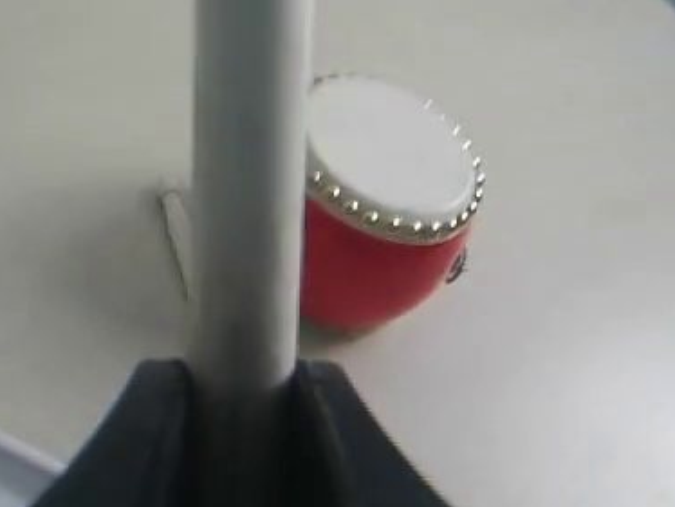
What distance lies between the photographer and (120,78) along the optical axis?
60.1 centimetres

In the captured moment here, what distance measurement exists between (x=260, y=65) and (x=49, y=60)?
1.763ft

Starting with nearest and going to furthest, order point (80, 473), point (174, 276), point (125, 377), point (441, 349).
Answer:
1. point (80, 473)
2. point (125, 377)
3. point (174, 276)
4. point (441, 349)

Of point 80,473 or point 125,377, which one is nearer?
point 80,473

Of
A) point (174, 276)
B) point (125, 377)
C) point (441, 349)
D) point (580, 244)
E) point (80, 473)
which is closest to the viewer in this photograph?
point (80, 473)

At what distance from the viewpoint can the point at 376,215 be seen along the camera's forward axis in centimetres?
45.9

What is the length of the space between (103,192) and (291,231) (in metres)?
0.454

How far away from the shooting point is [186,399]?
0.105 meters

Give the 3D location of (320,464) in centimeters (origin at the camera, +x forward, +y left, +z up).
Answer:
(9.3, 0.2, -2.1)

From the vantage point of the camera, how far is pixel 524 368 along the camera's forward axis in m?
0.575

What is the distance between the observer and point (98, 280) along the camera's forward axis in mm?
491

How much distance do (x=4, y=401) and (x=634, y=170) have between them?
0.546 meters

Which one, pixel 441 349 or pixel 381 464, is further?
pixel 441 349

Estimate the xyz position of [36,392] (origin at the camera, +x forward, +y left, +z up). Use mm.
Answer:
(437, 150, -70)

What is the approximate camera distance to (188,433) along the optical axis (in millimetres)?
106

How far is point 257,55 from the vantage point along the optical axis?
93 mm

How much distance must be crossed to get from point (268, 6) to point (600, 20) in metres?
0.892

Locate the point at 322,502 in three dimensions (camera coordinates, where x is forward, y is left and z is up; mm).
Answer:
(90, 2, -24)

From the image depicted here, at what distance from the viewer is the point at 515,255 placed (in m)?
0.640

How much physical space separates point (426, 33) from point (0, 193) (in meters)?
0.425

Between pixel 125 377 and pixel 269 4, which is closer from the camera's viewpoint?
pixel 269 4

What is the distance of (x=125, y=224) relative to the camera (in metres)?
0.523

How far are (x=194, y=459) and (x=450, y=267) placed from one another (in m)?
0.422
